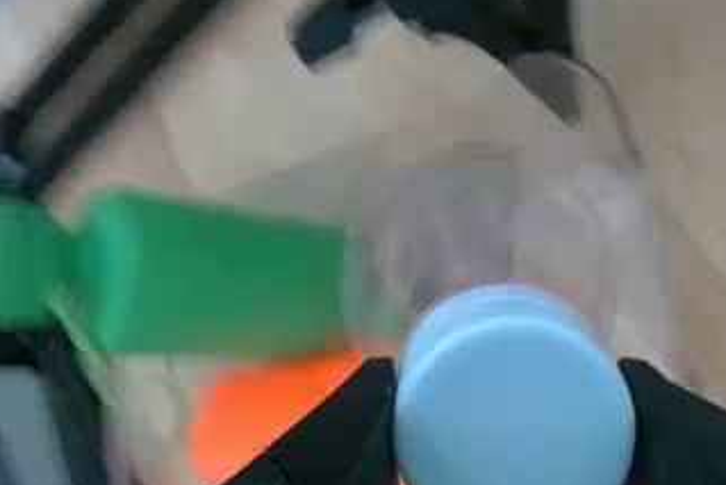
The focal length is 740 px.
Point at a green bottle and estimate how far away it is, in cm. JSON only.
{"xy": [178, 276], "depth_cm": 30.7}
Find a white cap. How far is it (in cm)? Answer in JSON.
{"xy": [513, 401], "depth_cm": 8.8}
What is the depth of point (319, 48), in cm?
30.9
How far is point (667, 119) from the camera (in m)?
0.35
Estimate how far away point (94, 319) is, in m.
0.30
